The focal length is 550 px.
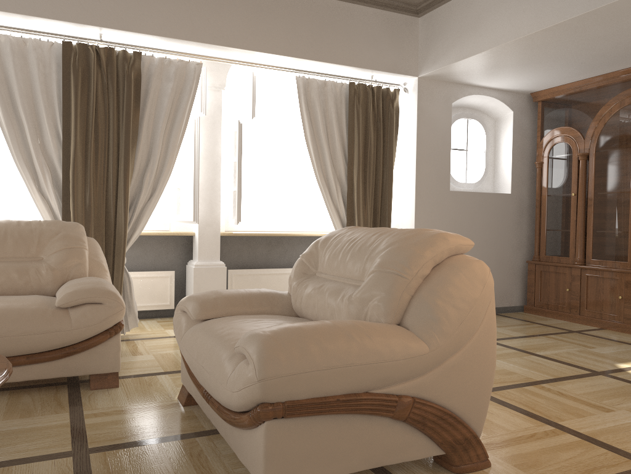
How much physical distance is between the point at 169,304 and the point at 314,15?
9.42 feet

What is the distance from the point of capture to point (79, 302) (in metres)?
2.87

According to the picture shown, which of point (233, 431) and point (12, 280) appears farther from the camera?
point (12, 280)

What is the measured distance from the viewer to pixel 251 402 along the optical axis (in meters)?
1.71

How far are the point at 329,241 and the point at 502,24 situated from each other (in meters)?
2.60

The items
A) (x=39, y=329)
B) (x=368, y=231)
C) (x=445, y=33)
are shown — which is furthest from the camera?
(x=445, y=33)

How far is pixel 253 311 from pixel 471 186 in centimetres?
379

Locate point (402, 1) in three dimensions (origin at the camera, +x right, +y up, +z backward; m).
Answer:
(0.78, 2.11, -4.90)

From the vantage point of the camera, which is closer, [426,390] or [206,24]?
[426,390]

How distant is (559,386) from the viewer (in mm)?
3147

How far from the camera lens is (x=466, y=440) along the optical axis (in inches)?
79.4

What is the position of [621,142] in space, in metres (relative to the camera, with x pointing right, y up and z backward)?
(2.72, 0.83, -4.85)

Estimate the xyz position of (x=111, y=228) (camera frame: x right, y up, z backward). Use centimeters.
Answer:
(-155, 7, -417)

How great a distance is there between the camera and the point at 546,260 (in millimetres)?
5575

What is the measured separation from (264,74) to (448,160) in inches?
77.6

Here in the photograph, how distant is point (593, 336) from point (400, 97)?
9.17 feet

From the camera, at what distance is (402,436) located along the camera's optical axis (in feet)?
6.26

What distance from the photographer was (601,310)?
4.98 meters

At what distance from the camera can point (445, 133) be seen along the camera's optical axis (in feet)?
17.5

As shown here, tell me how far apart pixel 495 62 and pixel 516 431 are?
3283 millimetres

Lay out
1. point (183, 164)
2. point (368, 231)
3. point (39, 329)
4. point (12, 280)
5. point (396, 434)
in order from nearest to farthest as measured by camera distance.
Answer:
point (396, 434) → point (368, 231) → point (39, 329) → point (12, 280) → point (183, 164)

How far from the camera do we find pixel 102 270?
11.6 feet

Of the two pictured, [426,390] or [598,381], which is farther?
[598,381]
